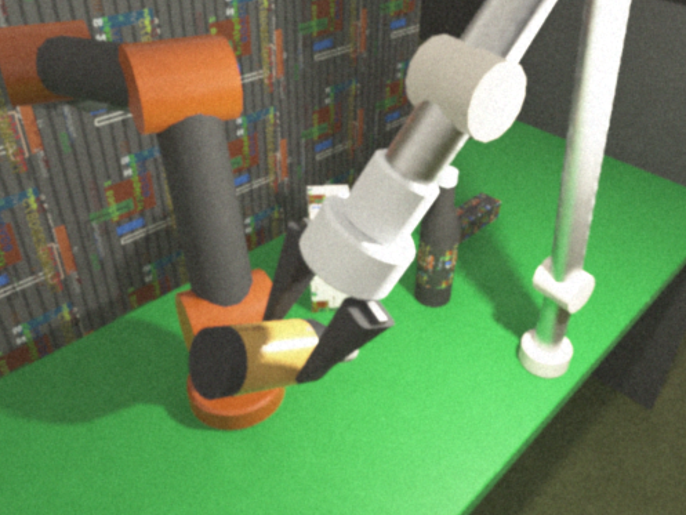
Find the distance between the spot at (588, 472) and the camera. 1513 millimeters
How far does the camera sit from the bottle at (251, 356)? 488 millimeters
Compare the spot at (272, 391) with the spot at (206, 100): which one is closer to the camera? the spot at (206, 100)
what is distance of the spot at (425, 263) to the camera 969 millimeters
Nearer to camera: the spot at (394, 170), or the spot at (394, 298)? the spot at (394, 170)
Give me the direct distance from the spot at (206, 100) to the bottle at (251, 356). 306 millimeters
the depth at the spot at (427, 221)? 937 millimeters
